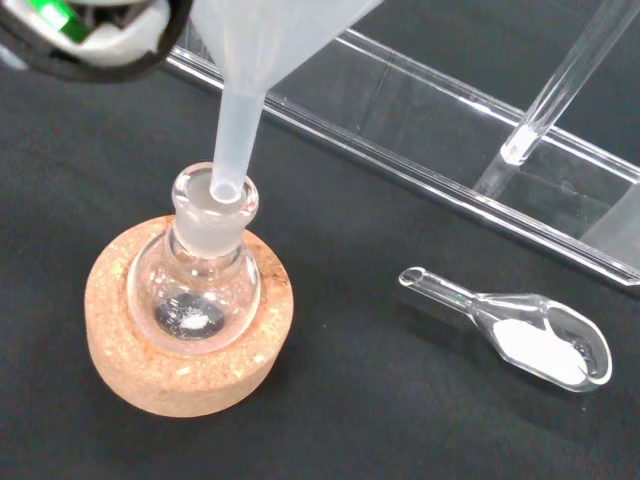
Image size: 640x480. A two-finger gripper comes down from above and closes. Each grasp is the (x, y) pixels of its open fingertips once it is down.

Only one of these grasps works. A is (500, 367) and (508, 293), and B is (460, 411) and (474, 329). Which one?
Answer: A

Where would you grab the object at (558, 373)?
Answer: [[493, 364], [504, 291]]

